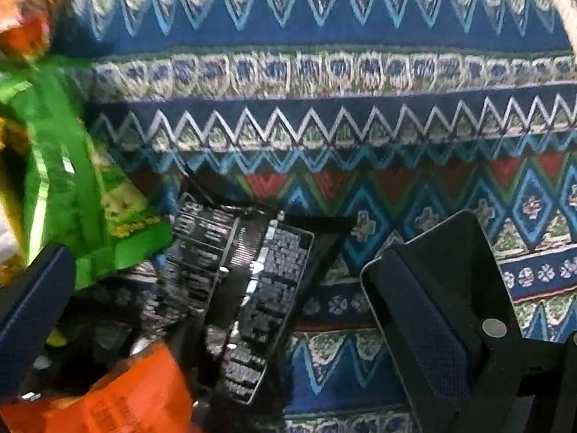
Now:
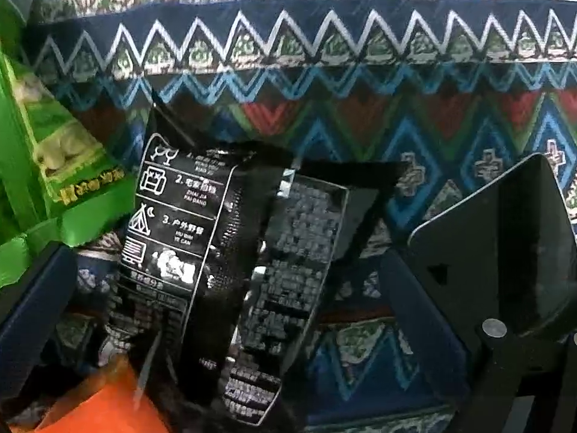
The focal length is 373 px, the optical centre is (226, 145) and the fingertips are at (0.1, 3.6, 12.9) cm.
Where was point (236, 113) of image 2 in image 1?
[241, 181]
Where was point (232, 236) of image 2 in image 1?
[236, 262]
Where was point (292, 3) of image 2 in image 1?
[284, 102]
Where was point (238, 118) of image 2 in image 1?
[242, 185]
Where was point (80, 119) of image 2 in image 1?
[130, 179]
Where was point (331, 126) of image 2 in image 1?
[308, 192]
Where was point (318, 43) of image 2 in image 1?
[301, 132]
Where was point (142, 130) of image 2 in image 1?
[174, 190]
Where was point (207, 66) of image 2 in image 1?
[222, 147]
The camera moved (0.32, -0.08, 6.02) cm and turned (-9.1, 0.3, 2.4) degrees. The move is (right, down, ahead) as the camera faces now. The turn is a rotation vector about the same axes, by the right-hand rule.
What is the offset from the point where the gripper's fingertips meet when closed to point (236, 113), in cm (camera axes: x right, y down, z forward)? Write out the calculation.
Match in image 1: (241, 181)
Lens distortion: small
Corrected for the turn = (241, 181) rotated by (9.1, -0.3, -2.4) degrees = (239, 121)
Parallax in y = 121 − 113 = 8 px, too small to triangulate
Estimated depth ≈ 14.0 cm
Right of the camera = (x − centre x) × depth / focal length = (236 − 226) × 14.0 / 373 = 0.4 cm
Down from the camera = (y − centre y) × depth / focal length = (113 − 145) × 14.0 / 373 = -1.2 cm
From the fingertips = (right, down, depth) − fingertips = (0.4, -1.2, 14.0) − (0.1, 3.6, 12.9) = (0.3, -4.8, 1.1) cm
Between the fingers? no
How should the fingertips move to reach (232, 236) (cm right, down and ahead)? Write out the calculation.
Match in image 1: (236, 262)
Lens distortion: too large to triangulate
Estimated depth ≈ 10.3 cm
Right of the camera = (x − centre x) × depth / focal length = (232 − 226) × 10.3 / 373 = 0.2 cm
Down from the camera = (y − centre y) × depth / focal length = (236 − 145) × 10.3 / 373 = 2.5 cm
From the fingertips = (right, down, depth) − fingertips = (0.2, 2.5, 10.3) − (0.1, 3.6, 12.9) = (0.1, -1.1, -2.6) cm
Between the fingers? maybe
